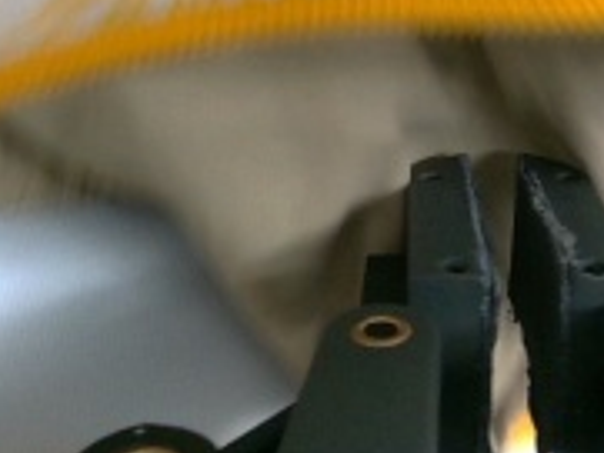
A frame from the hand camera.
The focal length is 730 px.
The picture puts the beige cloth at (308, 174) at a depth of 4 in.
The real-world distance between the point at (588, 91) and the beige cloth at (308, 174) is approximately 2 in.
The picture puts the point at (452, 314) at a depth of 3 in.
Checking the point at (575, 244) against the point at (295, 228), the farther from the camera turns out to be the point at (295, 228).
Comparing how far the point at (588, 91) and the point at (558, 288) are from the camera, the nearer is the point at (558, 288).
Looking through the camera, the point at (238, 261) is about 4 in away.
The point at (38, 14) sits 4 in from the camera.
